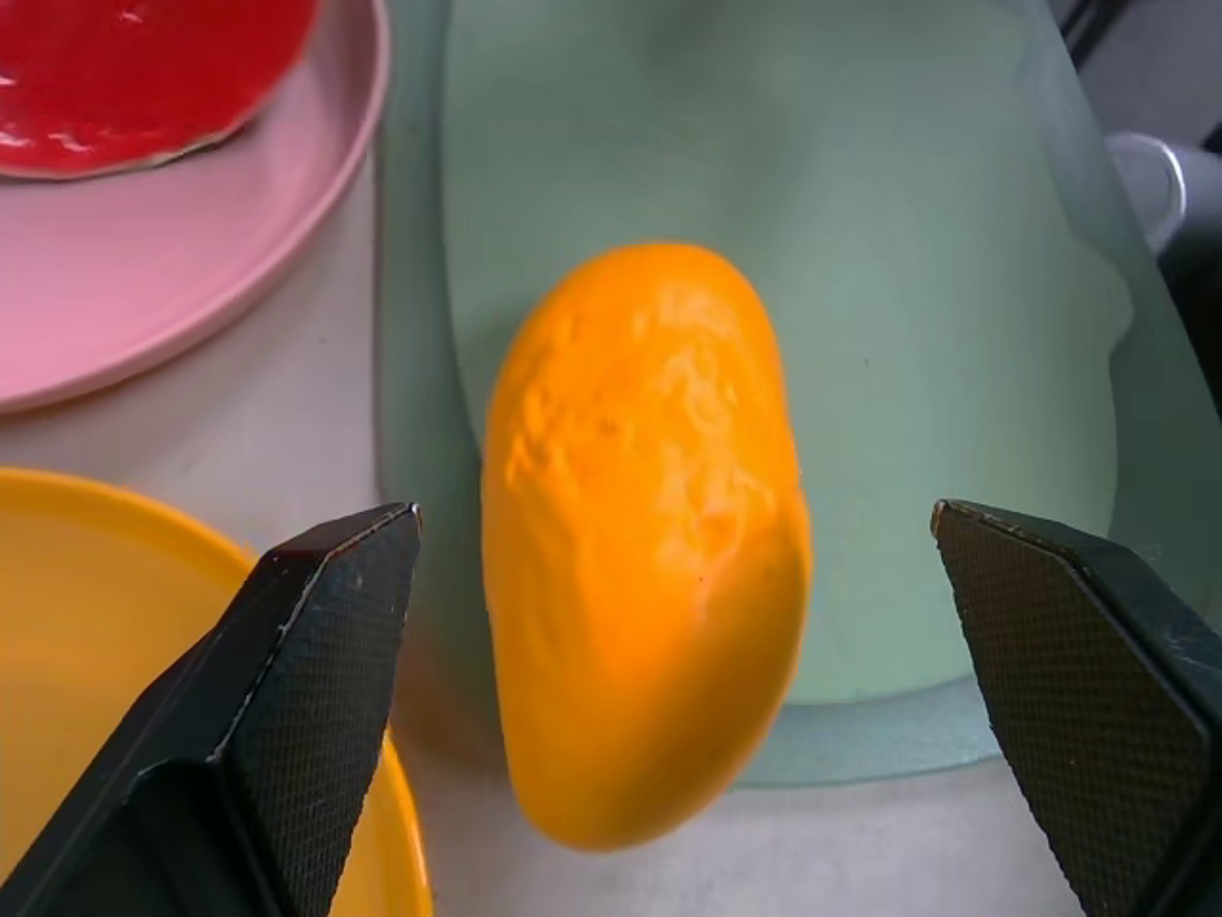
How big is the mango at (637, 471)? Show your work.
Real size ≈ 9.5 cm
Endpoints: (611, 252), (679, 823)
Size in the image = sqrt((679 - 611)^2 + (823 - 252)^2) = 575 px
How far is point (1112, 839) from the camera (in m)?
0.07
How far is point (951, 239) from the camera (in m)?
0.21
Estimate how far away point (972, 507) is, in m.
0.10
